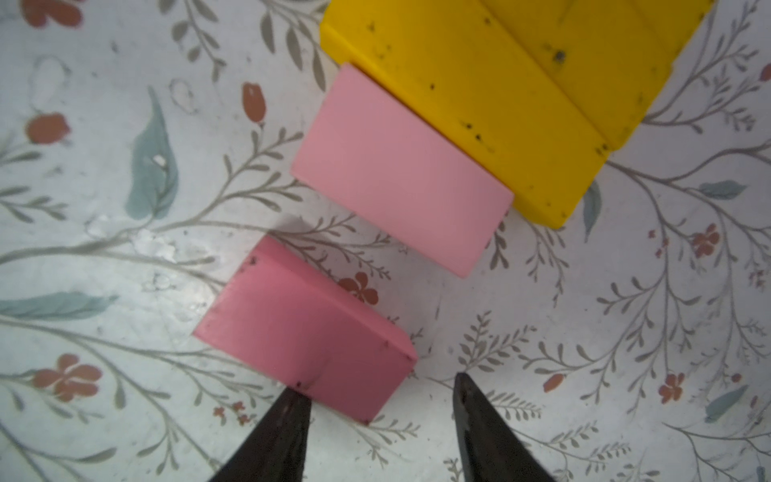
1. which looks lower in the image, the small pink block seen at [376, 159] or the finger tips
the finger tips
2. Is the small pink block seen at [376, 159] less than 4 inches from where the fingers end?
yes
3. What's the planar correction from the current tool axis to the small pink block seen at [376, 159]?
0.1 inches left, 2.9 inches up
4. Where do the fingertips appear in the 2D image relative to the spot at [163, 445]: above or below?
above
